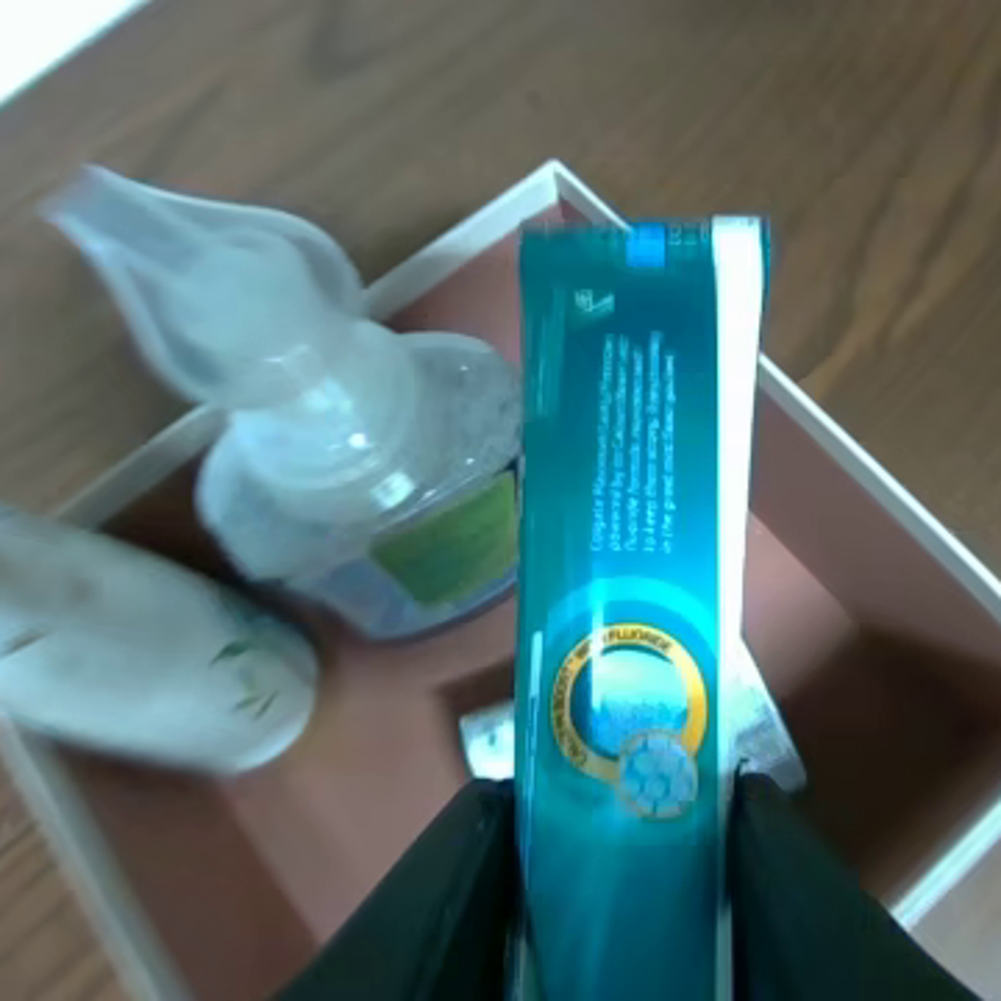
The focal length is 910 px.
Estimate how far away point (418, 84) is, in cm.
37.4
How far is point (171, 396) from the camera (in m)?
0.33
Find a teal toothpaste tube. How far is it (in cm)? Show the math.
Pixel: (643, 296)
Edge pixels: (522, 607), (739, 610)
Apparent span = √((739 - 522)² + (610 - 607)²) = 217 px
Physical span ≈ 1.9 cm
Depth = focal length × physical span / apparent span = 910 × 1.9 / 217 = 8.0 cm
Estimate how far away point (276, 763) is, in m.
0.28
